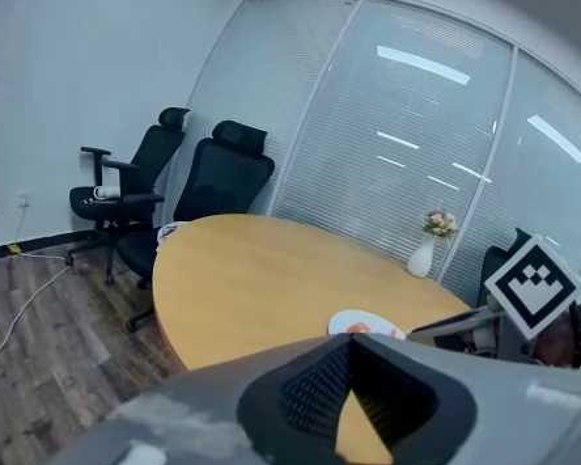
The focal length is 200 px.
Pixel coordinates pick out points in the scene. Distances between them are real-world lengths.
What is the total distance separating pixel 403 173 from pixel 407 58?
2.277 feet

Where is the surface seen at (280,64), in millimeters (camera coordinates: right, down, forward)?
(-119, -1062, 1059)

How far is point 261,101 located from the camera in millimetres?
1146

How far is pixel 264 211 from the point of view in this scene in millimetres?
1225

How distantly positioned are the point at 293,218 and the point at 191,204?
59.7 cm

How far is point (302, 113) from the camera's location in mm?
1045

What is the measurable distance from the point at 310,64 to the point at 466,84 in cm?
91.3

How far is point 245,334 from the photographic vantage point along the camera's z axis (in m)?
0.243

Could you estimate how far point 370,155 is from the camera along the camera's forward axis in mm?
930

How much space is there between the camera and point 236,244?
509 millimetres

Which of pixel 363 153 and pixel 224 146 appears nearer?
pixel 363 153

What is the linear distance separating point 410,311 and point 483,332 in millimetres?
325

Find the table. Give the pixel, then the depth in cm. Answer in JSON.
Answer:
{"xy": [274, 279], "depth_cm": 39.8}

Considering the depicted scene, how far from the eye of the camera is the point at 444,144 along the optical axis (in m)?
0.756

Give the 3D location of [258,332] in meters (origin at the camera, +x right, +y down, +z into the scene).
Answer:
(-0.047, 0.131, 0.254)

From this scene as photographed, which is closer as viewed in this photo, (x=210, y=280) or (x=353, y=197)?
(x=210, y=280)

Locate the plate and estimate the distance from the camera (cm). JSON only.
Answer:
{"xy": [356, 317], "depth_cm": 32.3}

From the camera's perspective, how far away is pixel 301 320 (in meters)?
0.298
